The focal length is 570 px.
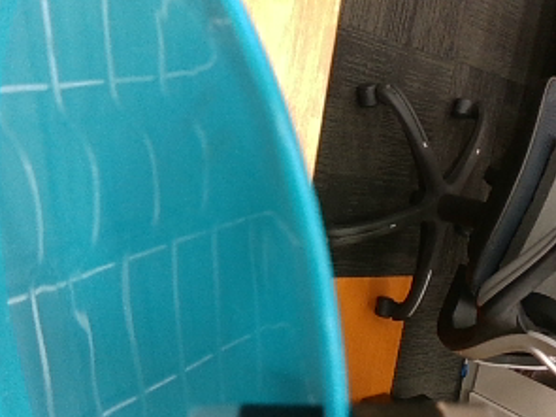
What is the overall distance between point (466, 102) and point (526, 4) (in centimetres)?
40.6

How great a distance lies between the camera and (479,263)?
3.549ft

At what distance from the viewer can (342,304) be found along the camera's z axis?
1.481 metres

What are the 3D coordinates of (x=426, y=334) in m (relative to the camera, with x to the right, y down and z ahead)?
(0.444, 0.377, 1.715)

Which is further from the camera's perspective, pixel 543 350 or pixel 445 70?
pixel 445 70

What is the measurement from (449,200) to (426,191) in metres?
0.057

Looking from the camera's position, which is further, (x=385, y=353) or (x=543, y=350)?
(x=385, y=353)

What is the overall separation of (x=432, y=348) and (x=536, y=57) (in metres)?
0.937

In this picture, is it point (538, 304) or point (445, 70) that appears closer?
point (538, 304)

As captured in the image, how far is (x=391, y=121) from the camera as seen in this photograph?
1.445 meters

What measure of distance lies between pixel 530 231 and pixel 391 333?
63.3 centimetres

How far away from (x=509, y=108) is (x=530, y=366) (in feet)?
2.671

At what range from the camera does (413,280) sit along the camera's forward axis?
147.3 centimetres

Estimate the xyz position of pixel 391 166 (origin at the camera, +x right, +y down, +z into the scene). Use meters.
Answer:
(0.292, -0.107, 1.479)

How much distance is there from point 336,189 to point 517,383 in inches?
34.93

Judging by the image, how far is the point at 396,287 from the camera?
1.592 m

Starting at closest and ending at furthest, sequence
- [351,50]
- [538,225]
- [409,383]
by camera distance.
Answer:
1. [538,225]
2. [351,50]
3. [409,383]

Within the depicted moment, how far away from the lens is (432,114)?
5.022ft

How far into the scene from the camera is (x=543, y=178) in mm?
1087

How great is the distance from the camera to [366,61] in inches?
53.49

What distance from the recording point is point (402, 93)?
1.313 metres

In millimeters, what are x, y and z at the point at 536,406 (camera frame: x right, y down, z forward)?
(756, 579, 1681)

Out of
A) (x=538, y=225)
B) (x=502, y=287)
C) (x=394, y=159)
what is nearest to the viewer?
(x=502, y=287)
